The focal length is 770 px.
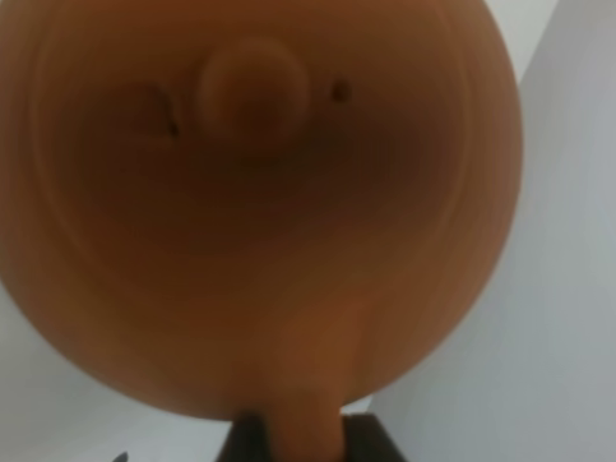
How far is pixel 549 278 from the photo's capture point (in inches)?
16.81

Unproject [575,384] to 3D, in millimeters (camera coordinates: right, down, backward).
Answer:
(139, 80, -413)

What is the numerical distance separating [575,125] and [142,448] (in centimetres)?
28.9

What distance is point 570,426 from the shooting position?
412 mm

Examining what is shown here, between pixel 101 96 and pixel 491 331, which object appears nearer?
pixel 101 96

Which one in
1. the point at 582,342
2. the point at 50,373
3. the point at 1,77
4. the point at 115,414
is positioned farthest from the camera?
the point at 582,342

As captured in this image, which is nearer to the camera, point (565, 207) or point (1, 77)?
point (1, 77)

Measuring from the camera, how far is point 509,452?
0.428 m

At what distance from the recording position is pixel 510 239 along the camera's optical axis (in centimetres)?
44.1

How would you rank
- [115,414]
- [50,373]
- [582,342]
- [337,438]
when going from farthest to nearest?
1. [582,342]
2. [115,414]
3. [50,373]
4. [337,438]

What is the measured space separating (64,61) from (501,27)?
0.248m

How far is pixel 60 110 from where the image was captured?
176 mm

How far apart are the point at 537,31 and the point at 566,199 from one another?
90mm

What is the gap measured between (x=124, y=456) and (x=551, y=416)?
0.247 metres

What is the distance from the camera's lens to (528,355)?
0.428m

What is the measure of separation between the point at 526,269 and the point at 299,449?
0.355m

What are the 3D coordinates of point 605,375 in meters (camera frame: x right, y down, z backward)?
(0.152, 0.074, -0.407)

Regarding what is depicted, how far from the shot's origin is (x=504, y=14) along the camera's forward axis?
14.43 inches

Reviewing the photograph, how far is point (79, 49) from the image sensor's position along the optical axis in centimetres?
17.6

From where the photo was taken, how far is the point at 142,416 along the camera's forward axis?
10.39 inches

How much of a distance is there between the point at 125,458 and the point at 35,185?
127 mm

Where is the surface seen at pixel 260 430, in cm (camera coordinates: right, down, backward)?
(-0.7, 2.8, -10.8)
